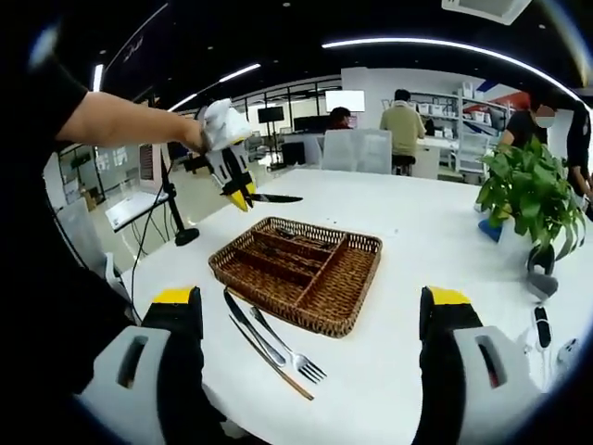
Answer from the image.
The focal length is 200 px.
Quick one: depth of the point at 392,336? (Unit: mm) It's 260 millimetres away.
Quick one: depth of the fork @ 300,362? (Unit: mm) It's 240 millimetres away.
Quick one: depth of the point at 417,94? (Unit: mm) It's 3730 millimetres away.
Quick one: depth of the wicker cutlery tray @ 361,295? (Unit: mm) It's 308 millimetres away.
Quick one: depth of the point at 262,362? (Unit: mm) It's 240 millimetres away.
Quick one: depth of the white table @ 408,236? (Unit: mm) It's 517 millimetres away.
